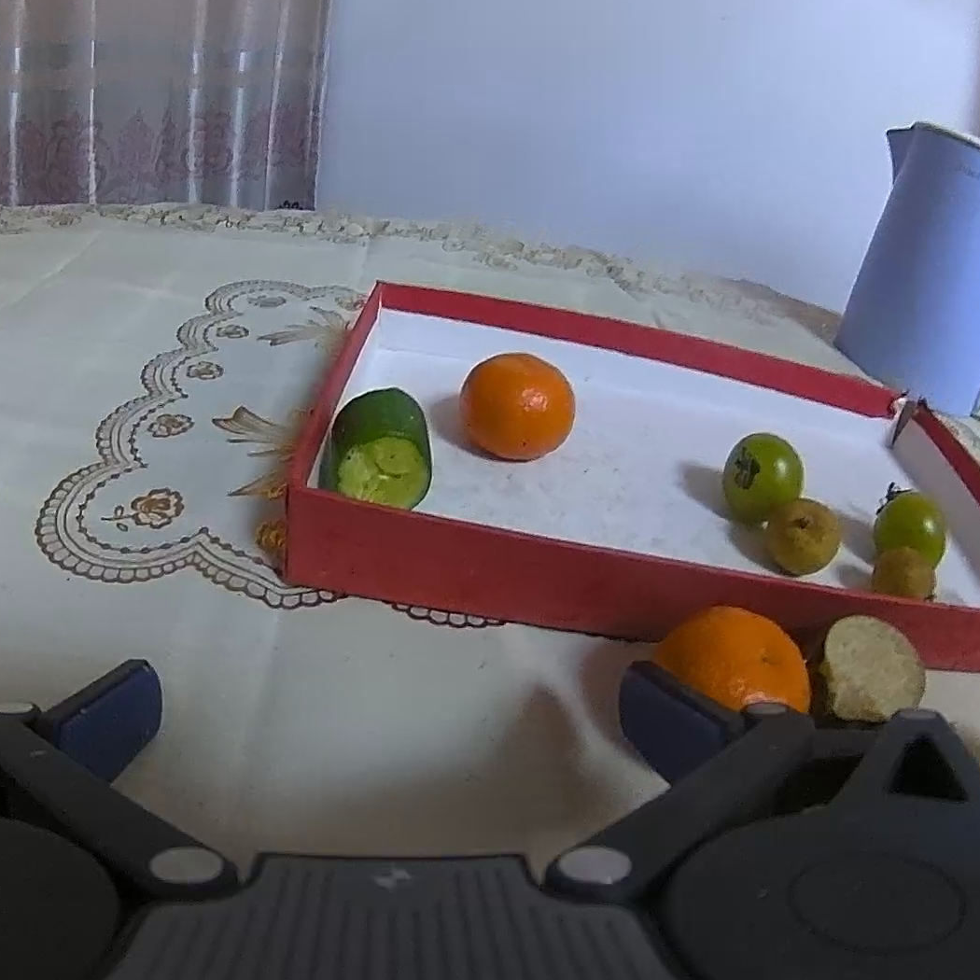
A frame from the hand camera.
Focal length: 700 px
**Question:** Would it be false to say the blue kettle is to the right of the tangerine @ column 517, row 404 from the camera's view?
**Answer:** no

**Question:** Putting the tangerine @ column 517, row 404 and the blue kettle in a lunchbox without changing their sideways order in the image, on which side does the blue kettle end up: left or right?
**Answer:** right

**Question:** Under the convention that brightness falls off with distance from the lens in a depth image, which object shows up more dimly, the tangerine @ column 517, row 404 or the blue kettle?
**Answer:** the blue kettle

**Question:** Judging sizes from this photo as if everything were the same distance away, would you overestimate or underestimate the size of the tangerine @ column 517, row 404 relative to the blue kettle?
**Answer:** overestimate

